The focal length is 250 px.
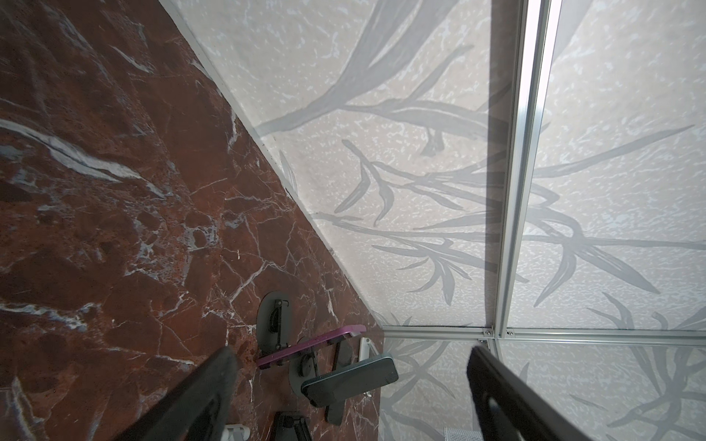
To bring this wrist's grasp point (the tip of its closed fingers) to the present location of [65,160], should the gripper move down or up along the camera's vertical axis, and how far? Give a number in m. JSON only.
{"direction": "up", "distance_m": 0.094}

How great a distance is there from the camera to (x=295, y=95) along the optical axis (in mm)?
378

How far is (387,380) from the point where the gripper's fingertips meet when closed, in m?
0.366

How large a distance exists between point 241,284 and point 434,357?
773 millimetres

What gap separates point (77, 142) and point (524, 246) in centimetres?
70.2

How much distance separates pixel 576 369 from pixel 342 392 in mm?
748

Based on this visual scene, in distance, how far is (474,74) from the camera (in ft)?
1.065

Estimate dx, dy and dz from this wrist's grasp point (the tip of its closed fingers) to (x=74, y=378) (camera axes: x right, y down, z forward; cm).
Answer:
(-20.6, 6.0, 9.0)

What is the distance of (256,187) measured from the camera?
1.269ft

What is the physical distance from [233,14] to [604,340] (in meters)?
1.126

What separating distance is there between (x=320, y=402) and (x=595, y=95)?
0.572 m

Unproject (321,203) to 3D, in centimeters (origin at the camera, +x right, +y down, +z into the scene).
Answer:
(-6.4, -3.3, 53.4)

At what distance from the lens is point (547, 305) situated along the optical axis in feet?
2.269

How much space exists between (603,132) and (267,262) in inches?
20.66

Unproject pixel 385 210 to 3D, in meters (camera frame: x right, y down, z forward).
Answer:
(0.072, -0.018, 0.526)

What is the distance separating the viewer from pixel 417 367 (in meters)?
0.859

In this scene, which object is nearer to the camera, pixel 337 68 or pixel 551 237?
pixel 337 68

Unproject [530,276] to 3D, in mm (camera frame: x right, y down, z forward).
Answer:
(444, 132, 613)

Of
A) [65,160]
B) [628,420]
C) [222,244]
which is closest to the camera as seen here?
[65,160]

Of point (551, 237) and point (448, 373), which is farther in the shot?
point (448, 373)

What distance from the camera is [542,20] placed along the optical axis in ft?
0.834

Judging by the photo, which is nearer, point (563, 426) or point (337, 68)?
point (563, 426)

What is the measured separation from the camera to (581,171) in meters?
0.399

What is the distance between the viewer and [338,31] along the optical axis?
12.37 inches

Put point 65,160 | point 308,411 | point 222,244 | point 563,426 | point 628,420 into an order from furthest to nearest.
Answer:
point 628,420 > point 308,411 > point 222,244 > point 65,160 > point 563,426

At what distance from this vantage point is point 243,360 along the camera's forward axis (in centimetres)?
32.6

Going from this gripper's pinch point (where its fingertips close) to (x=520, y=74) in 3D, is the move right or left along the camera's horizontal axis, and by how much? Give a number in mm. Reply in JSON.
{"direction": "right", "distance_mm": 197}
